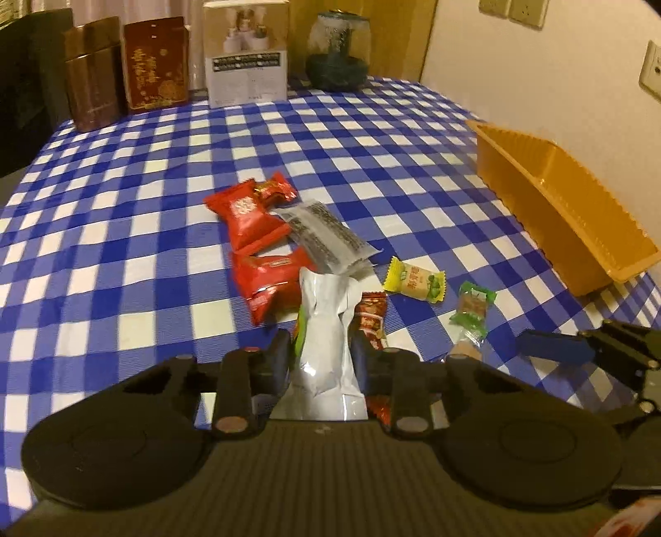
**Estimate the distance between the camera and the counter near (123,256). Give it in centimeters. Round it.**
22 cm.

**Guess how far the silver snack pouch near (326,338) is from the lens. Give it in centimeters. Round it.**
15 cm.

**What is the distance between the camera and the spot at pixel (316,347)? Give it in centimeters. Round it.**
14 cm.

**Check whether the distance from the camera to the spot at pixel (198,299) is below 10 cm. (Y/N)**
N.

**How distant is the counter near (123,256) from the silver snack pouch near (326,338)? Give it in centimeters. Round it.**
19 cm.

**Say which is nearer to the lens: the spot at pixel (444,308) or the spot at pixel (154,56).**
The spot at pixel (444,308).

